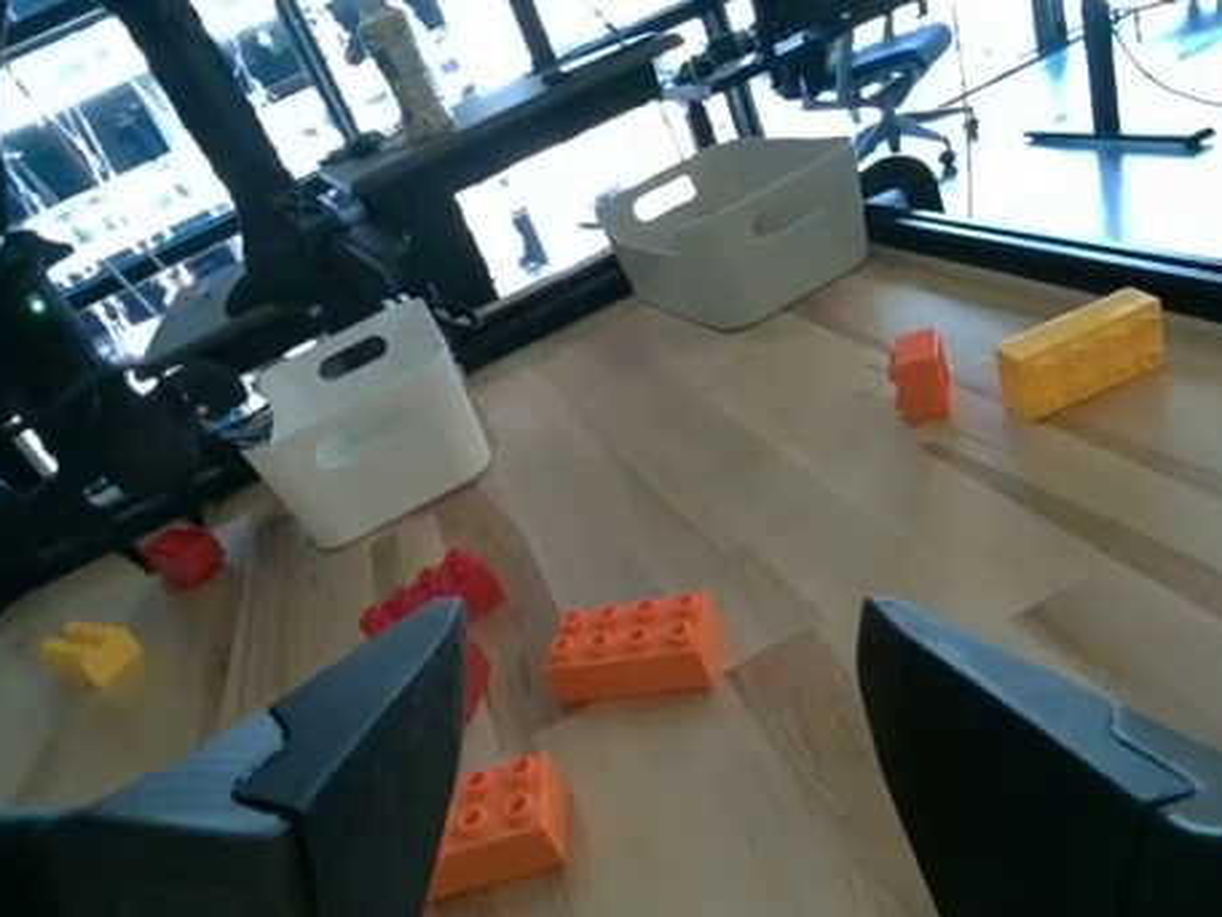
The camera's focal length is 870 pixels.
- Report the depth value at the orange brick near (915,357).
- 0.403 meters
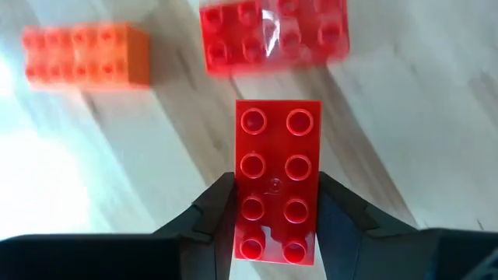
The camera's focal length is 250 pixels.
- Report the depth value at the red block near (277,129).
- 0.090 meters
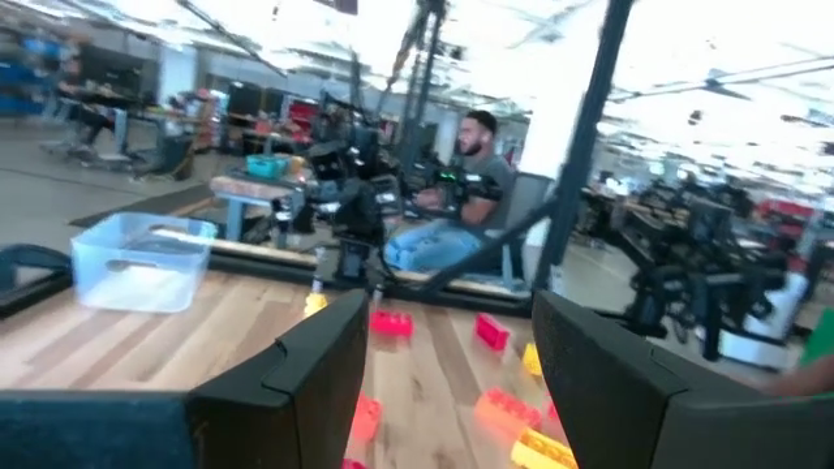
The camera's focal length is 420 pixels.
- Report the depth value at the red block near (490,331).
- 0.670 meters
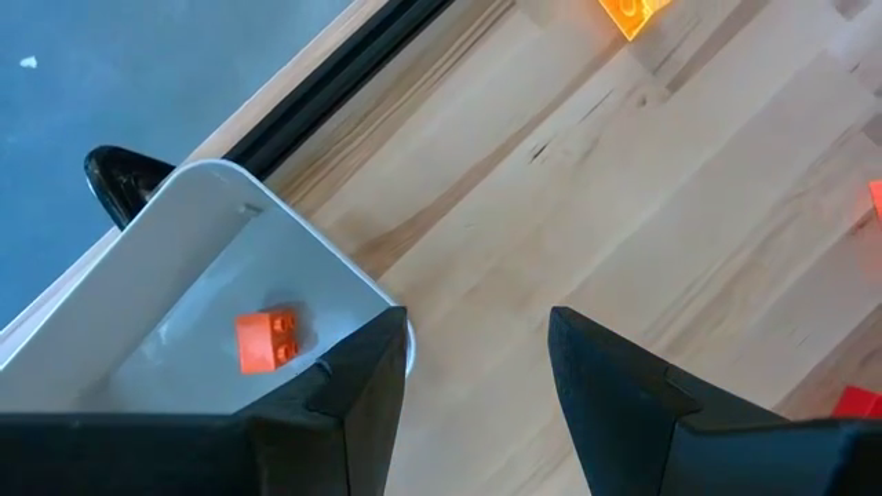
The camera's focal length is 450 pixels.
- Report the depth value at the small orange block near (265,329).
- 0.245 meters
